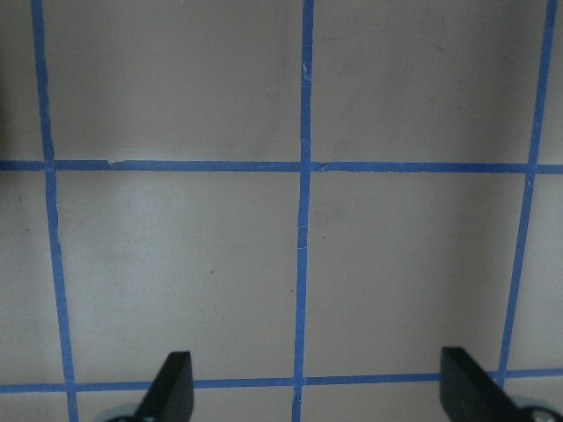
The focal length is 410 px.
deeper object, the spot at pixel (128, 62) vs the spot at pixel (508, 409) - the spot at pixel (128, 62)
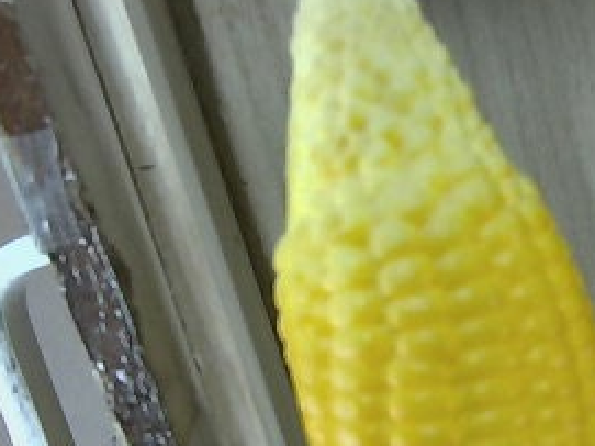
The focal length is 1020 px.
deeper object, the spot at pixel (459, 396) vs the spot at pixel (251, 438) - the spot at pixel (251, 438)
